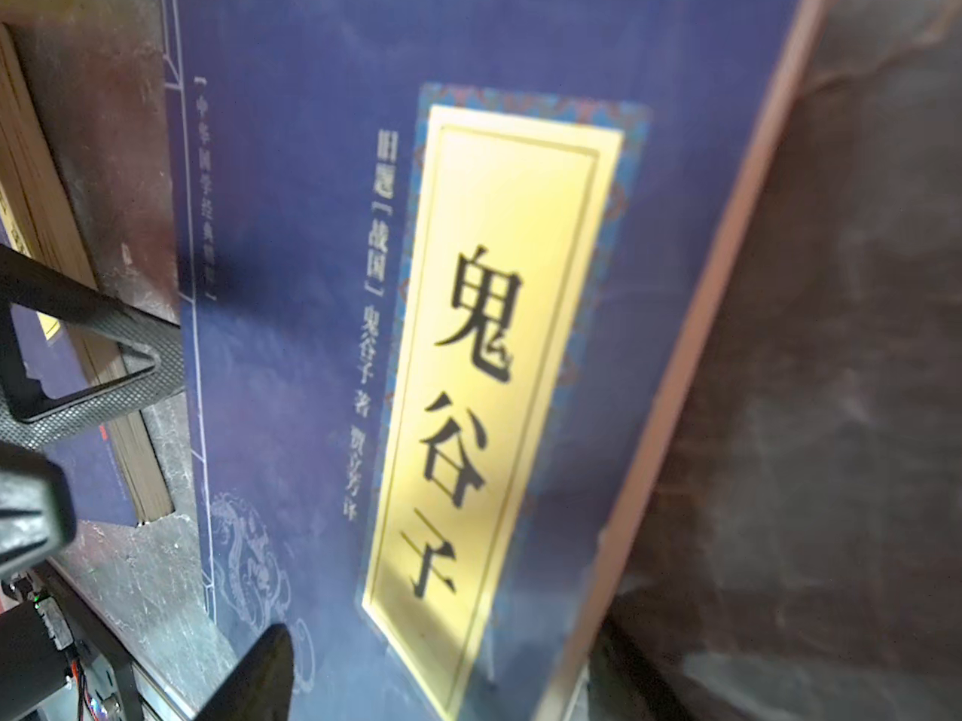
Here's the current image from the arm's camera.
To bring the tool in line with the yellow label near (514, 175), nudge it right.
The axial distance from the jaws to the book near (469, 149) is 13 millimetres.
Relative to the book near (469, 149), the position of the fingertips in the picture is lower.
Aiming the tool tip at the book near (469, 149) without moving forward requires 6 millimetres to the right and 81 millimetres up.
